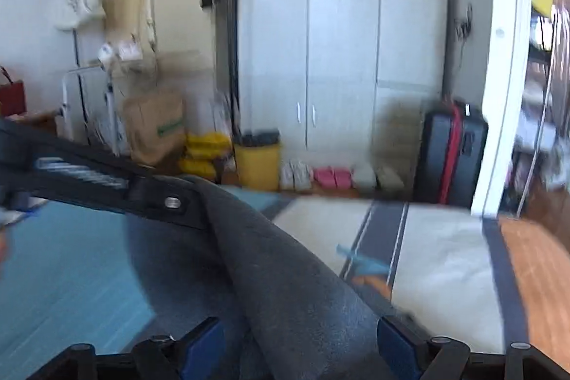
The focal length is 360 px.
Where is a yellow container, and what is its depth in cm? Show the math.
Pixel: (256, 163)
Edges: (237, 167), (279, 167)
Apparent size = 279 − 237 = 42 px
Actual size ≈ 19.5 cm
Distance = focal length × actual size ÷ apparent size = 360 × 19.5 ÷ 42 = 167.1 cm
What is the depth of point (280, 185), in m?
1.751
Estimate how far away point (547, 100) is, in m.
1.160
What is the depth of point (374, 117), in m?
1.818
